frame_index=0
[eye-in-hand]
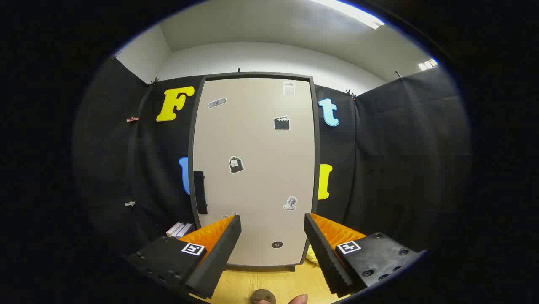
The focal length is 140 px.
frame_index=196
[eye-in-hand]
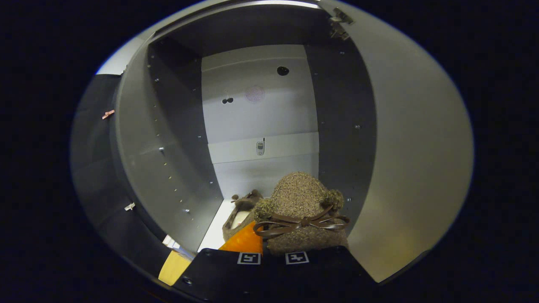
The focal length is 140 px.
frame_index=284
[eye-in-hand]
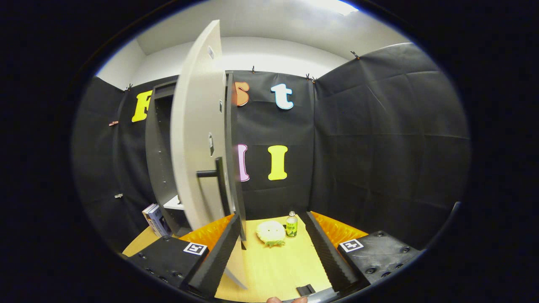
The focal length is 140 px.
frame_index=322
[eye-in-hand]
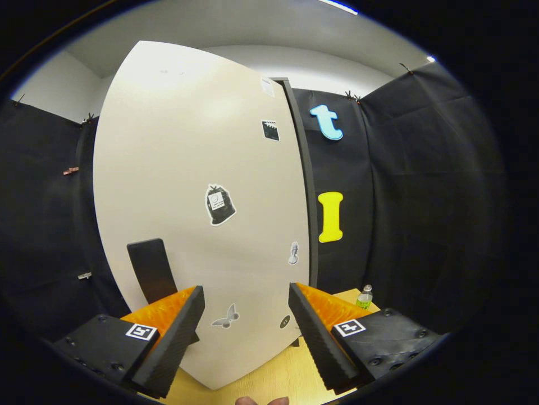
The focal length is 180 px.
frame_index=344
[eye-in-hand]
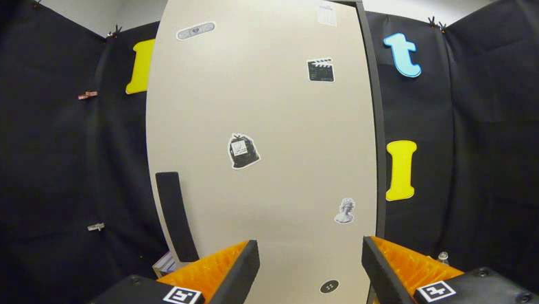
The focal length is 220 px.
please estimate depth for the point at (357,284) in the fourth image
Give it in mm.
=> Around 1096 millimeters.
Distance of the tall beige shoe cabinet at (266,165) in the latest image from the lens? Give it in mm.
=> That's 335 millimeters.
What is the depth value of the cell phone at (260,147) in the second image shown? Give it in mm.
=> About 413 millimeters.
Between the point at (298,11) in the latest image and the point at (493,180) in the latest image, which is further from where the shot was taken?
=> The point at (493,180) in the latest image is further away.
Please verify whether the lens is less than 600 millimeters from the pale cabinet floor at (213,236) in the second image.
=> Yes.
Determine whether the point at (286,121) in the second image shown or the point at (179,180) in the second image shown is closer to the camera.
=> That would be the point at (179,180) in the second image shown.
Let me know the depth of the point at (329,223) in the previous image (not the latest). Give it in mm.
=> I'd estimate 1024 millimeters.
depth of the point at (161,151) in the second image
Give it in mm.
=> Its depth is about 217 millimeters.
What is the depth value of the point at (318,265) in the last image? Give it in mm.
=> Its depth is about 361 millimeters.
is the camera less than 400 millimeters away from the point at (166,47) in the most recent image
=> Yes.
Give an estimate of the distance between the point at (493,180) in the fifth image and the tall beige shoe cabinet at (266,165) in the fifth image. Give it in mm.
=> My estimate is 1035 millimeters.
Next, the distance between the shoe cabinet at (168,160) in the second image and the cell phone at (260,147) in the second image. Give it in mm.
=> I'd say 257 millimeters.
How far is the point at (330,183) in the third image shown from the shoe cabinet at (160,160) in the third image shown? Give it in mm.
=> Close to 1168 millimeters.
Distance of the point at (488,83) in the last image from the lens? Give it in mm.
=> Its depth is about 598 millimeters.
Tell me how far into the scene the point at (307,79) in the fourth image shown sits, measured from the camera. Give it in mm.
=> It's about 1034 millimeters away.
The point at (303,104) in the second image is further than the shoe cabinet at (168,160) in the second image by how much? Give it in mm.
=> About 137 millimeters.
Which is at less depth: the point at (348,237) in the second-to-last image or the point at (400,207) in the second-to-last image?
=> The point at (400,207) in the second-to-last image.
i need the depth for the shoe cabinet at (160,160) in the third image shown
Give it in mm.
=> The camera is 507 millimeters from the shoe cabinet at (160,160) in the third image shown.
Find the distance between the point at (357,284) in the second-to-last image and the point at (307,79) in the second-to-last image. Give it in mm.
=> Looks like 1697 millimeters.
